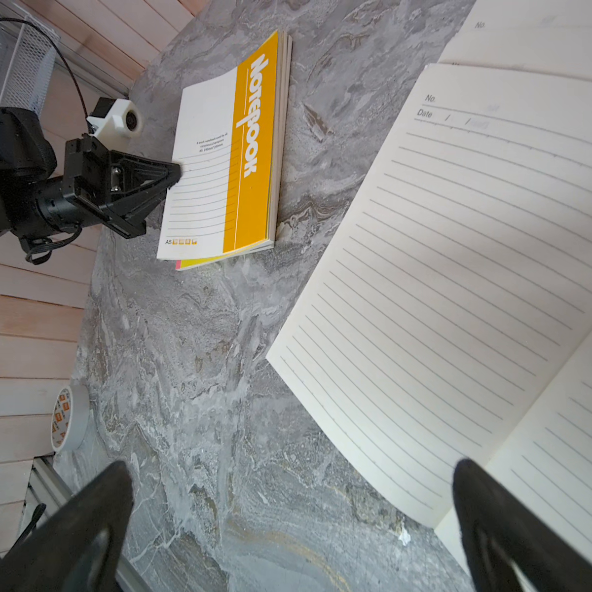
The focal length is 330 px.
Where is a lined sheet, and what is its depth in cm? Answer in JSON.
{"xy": [518, 200], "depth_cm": 18.3}
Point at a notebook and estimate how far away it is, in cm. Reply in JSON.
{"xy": [219, 216], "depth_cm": 33.6}
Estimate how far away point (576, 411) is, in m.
0.15
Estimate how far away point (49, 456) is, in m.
0.61
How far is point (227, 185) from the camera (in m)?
0.34
